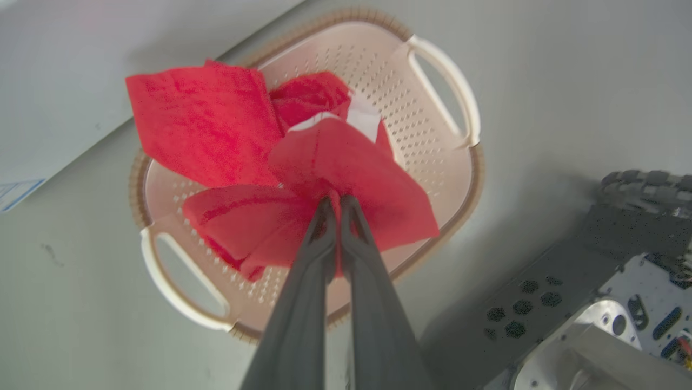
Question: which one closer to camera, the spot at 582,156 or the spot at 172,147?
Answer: spot at 172,147

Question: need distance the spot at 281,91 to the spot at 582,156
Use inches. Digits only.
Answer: 20.1

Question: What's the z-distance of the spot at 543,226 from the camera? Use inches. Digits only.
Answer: 18.1

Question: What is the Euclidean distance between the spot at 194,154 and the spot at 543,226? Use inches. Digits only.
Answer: 21.3

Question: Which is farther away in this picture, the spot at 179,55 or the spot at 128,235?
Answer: spot at 128,235

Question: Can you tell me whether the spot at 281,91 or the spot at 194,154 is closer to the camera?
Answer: spot at 194,154

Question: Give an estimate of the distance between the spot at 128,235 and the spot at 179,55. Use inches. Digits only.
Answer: 10.7

